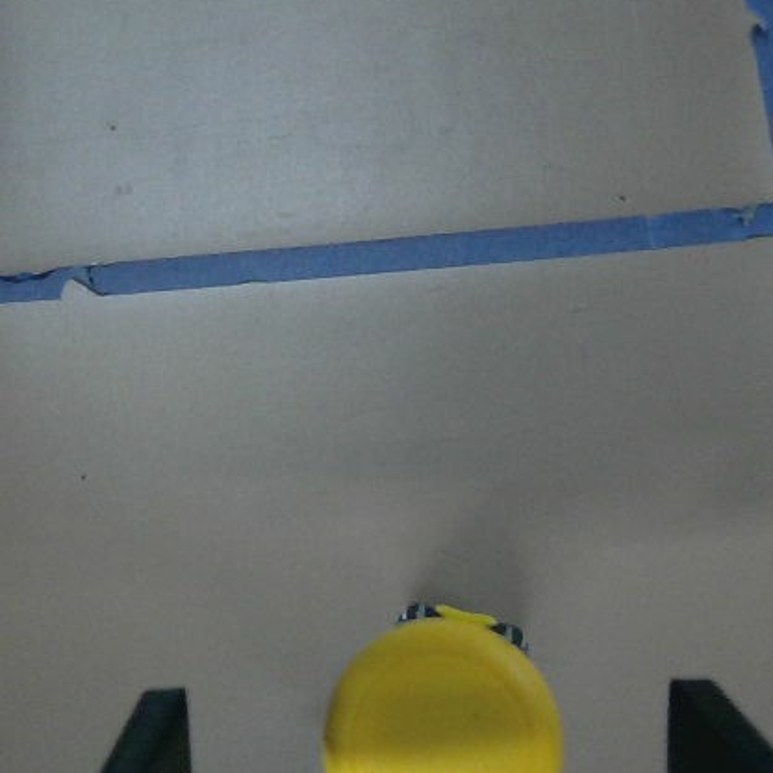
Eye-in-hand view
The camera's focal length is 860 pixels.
Determine how far the end effector tips are from the yellow button. I need it in millimeters. roughly 26 millimeters
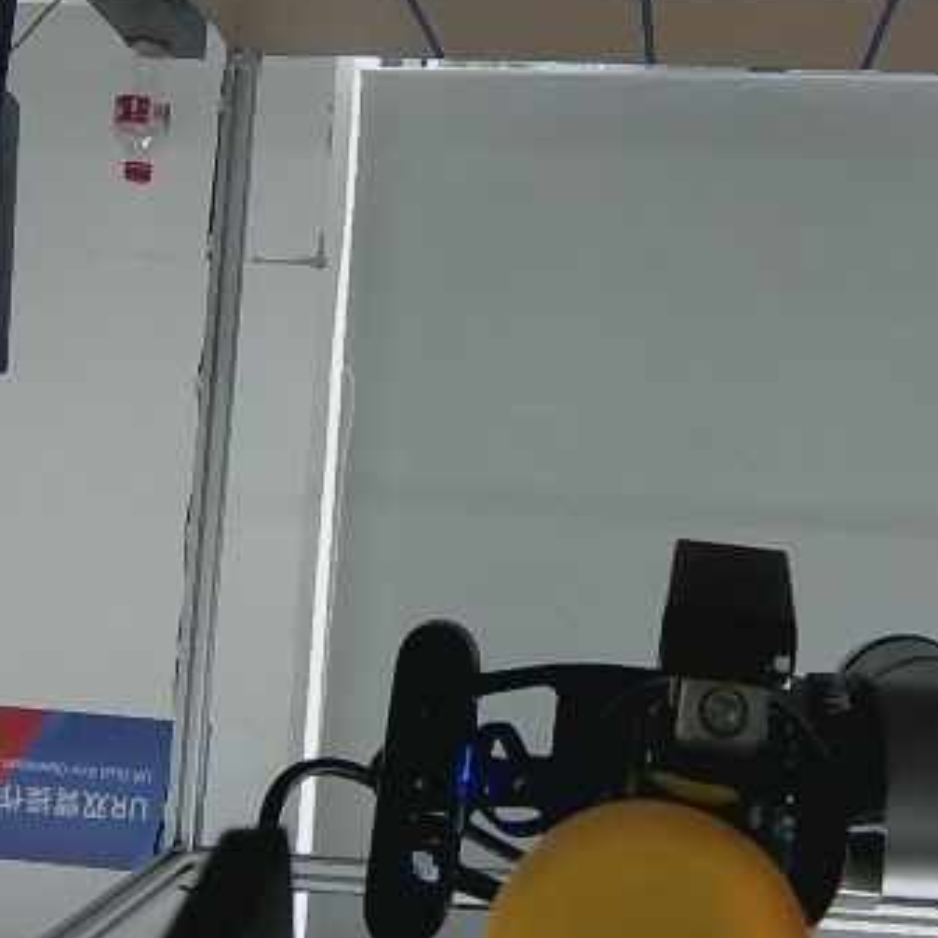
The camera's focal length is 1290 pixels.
Determine how far the end effector tips are from the yellow button. I need it in millimeters. roughly 25 millimeters
